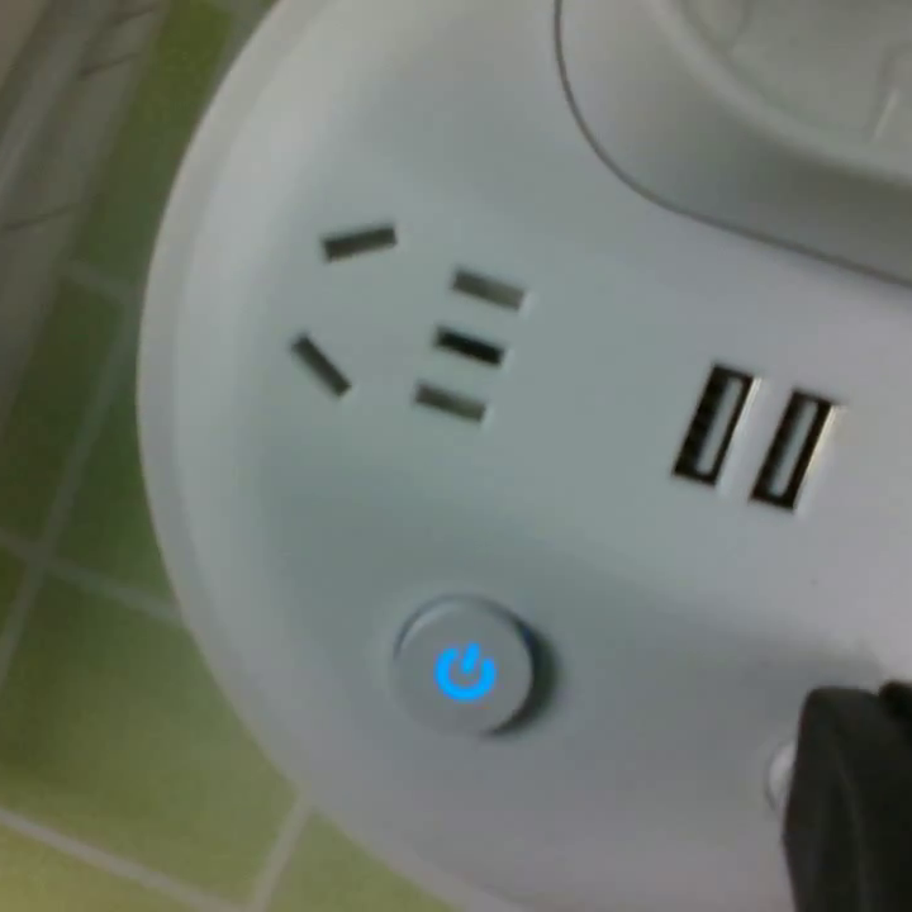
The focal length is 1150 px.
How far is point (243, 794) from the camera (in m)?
0.165
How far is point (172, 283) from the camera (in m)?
0.122
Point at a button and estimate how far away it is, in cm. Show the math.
Position in the image: (464, 663)
Opposite edges: (394, 665), (532, 665)
Size in pixels = 532 - 394 = 138 px
Actual size ≈ 1.5 cm
Depth = focal length · actual size / size in pixels = 1150 · 1.5 / 138 = 12.5 cm
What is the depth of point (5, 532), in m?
0.158
